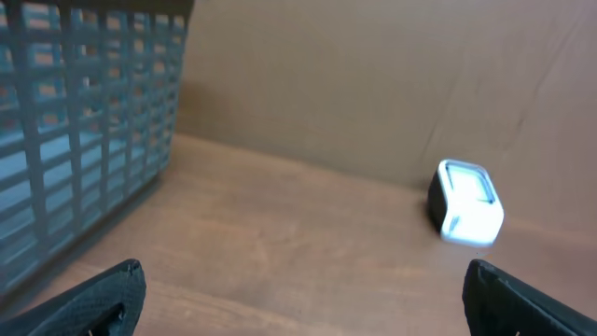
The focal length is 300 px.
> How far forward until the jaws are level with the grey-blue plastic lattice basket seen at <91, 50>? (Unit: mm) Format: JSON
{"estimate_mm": 182}
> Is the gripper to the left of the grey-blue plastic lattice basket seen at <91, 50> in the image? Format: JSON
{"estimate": false}
